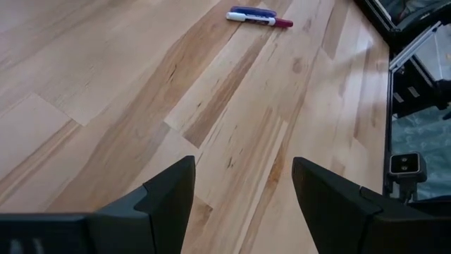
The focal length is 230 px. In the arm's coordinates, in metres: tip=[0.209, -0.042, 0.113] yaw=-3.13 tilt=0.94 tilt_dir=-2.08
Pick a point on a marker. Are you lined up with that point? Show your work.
Marker: at (232, 16)
Spot straight below the gripper: (162, 197)
Gap right in the image ≈ 0.063 m
Gap up in the image ≈ 0.241 m
Image right, in the arm's axes = (cos(yaw), sin(yaw)) = (cos(-3.13), sin(-3.13)) = (-1.000, -0.012)
Image up, in the arm's axes = (-sin(yaw), cos(yaw)) = (0.012, -1.000)
Move = gap right * image right + gap up * image up = 0.063 * (-1.000, -0.012) + 0.241 * (0.012, -1.000) = (-0.060, -0.242) m
New position = tip + move = (0.209, -0.042) + (-0.060, -0.242) = (0.149, -0.284) m
Length of the move = sqrt((-0.060)^2 + (-0.242)^2) = 0.249 m
Lined up (within 0.02 m)? 0.249 >= 0.02, so no
